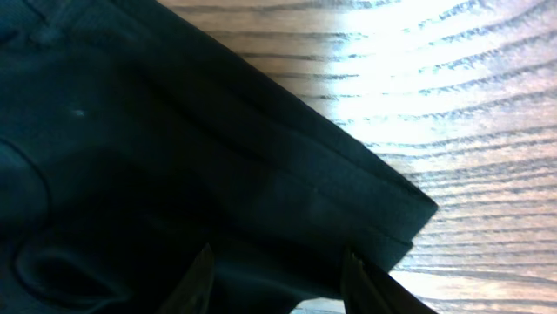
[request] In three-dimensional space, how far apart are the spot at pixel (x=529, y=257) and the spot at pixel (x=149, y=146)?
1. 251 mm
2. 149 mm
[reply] 2
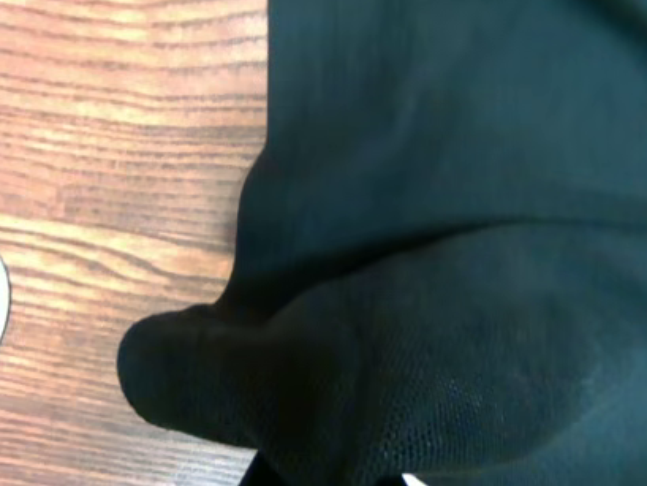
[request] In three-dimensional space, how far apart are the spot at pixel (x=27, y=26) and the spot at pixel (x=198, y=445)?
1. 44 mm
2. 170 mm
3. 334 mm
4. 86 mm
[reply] 2
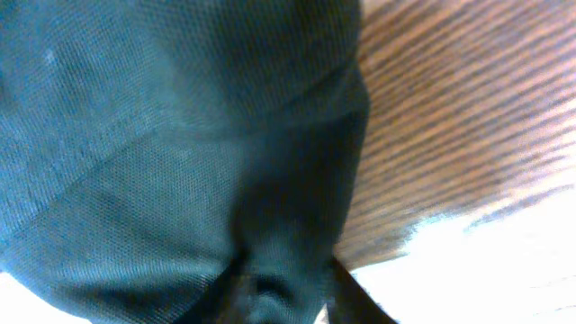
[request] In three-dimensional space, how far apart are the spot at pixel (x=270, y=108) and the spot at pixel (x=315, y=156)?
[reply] 17 mm
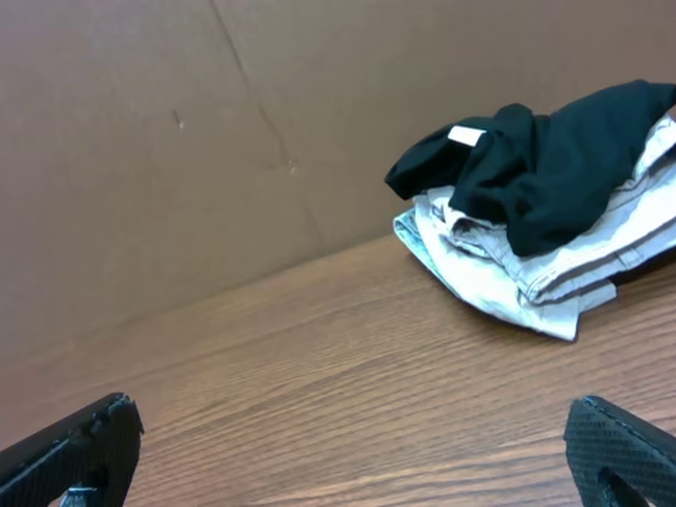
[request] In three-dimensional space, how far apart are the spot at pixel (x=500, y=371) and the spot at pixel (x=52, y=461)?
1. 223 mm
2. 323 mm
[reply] 2
